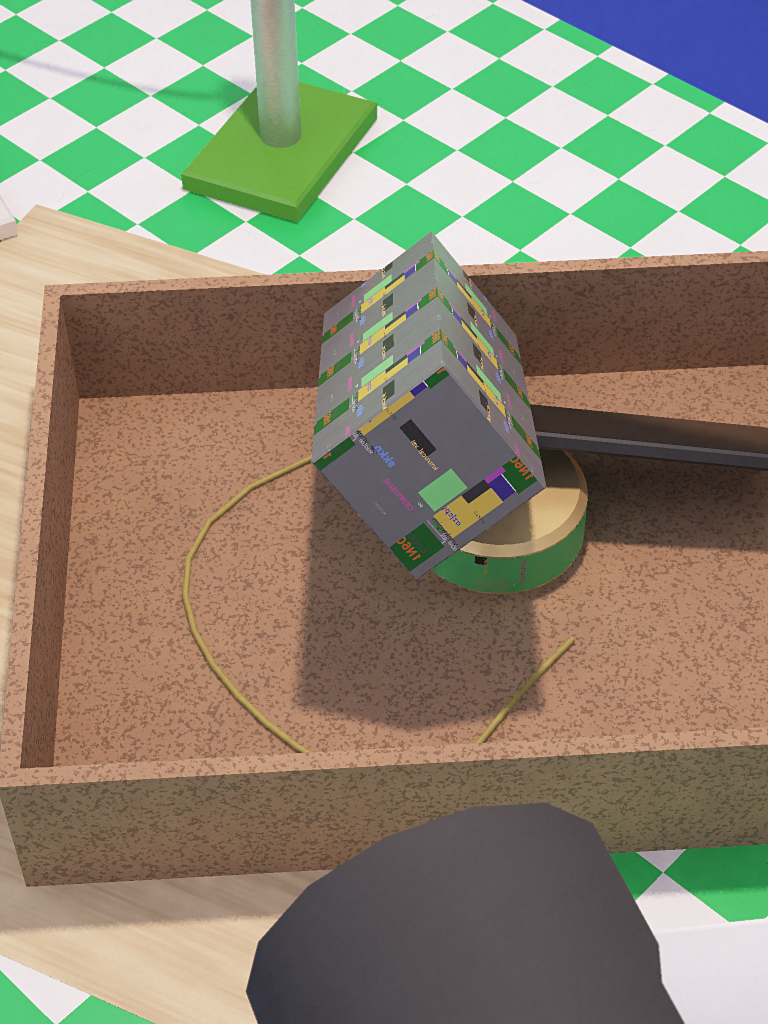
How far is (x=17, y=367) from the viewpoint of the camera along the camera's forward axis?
1011mm

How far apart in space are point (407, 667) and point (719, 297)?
0.855 feet

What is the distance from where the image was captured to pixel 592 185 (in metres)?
1.110

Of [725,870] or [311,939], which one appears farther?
[725,870]

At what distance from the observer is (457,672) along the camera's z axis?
86.6cm

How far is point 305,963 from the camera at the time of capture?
385 mm

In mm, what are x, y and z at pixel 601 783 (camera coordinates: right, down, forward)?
(88, 110, 764)

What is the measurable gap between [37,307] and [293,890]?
0.401 metres

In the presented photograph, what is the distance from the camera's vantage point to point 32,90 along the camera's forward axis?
118.1 cm

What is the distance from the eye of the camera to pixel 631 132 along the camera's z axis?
1.144 m

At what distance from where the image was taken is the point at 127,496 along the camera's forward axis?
3.092 feet

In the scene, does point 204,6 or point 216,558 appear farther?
point 204,6

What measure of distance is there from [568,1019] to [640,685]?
1.666 feet

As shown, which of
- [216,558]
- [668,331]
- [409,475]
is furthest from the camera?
[668,331]

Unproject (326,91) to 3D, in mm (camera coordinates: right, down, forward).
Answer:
(-35, -257, 1151)

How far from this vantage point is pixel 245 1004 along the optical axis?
75.8 centimetres

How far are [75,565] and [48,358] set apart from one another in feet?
0.331
